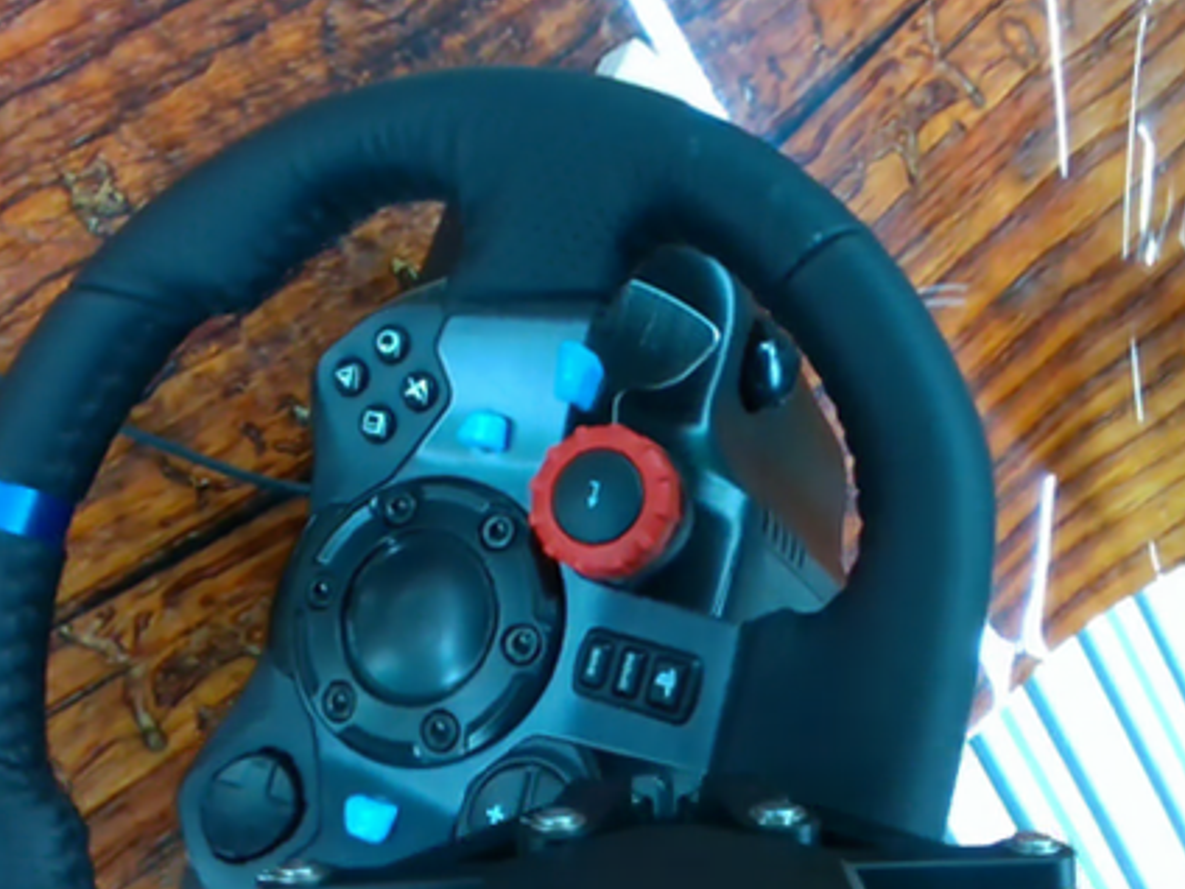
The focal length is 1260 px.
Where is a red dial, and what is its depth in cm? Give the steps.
Position in the image: (605, 493)
Edges: (573, 570), (640, 437)
Size in the image = √((640 − 573)² + (570 − 437)²) = 149 px
Actual size ≈ 3.4 cm
Distance = focal length × actual size ÷ size in the image = 1260 × 3.4 ÷ 149 = 28.8 cm
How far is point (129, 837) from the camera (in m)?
0.430
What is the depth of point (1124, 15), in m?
0.593
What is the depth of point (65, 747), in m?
0.420
